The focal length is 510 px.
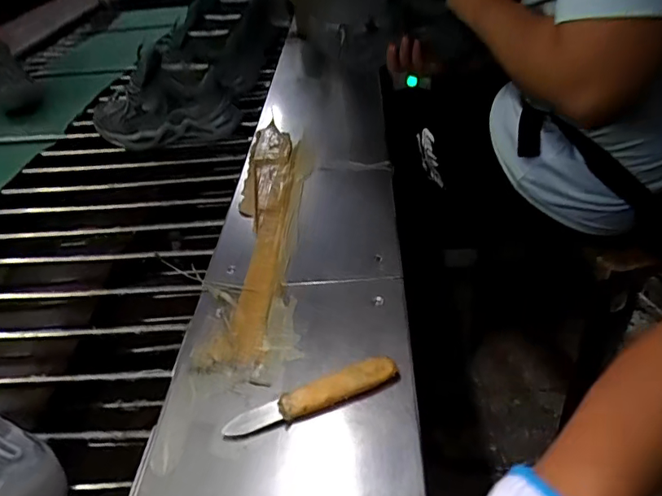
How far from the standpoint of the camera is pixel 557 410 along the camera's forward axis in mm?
1226

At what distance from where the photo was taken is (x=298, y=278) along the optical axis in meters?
0.602

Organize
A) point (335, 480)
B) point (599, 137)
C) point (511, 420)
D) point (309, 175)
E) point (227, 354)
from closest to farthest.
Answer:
point (335, 480) < point (227, 354) < point (599, 137) < point (309, 175) < point (511, 420)

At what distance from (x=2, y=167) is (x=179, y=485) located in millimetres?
840

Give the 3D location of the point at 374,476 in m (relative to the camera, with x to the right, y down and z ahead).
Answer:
(0.035, 0.183, 0.408)

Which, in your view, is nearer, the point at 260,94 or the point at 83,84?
the point at 260,94

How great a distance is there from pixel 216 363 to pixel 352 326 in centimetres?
14.4

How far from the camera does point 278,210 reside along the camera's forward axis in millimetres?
714

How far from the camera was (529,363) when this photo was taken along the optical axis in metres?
1.334

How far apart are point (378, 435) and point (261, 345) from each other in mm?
158

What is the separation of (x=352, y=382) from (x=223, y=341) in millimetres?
153

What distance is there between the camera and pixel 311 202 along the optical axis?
2.367 feet

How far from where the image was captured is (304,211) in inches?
28.07

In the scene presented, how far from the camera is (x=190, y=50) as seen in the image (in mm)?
1108

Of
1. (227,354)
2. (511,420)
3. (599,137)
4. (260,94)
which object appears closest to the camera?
(227,354)

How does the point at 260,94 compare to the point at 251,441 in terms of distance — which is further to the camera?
the point at 260,94

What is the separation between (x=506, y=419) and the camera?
4.034 ft

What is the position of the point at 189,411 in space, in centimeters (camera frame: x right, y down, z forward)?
(-13.0, 15.0, 47.4)

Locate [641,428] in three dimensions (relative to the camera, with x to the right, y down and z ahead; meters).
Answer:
(0.173, 0.101, 0.277)

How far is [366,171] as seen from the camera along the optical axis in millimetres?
742

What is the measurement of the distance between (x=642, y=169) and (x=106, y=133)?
90.4cm

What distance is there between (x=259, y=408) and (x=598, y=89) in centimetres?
47.2

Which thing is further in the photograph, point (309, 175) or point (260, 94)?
point (260, 94)
